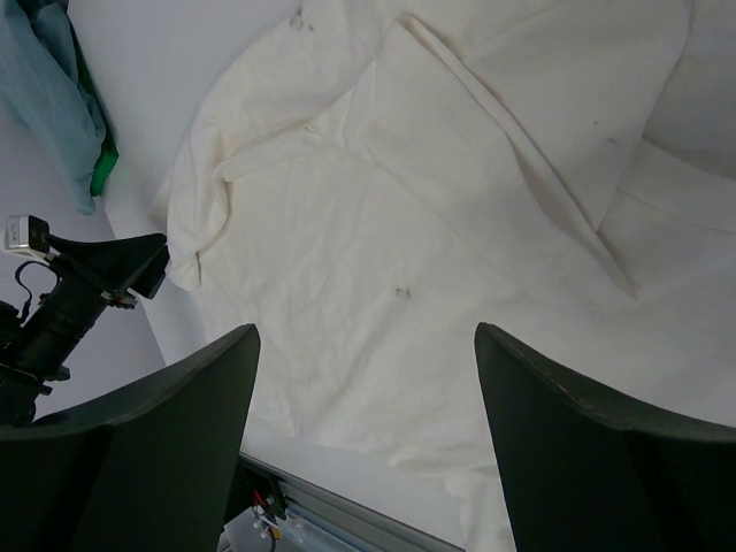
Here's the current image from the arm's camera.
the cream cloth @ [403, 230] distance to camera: 299 millimetres
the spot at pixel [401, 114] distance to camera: 271 millimetres
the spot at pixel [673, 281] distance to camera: 196 millimetres
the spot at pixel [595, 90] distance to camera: 195 millimetres
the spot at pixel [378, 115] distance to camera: 284 millimetres
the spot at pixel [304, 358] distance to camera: 454 millimetres
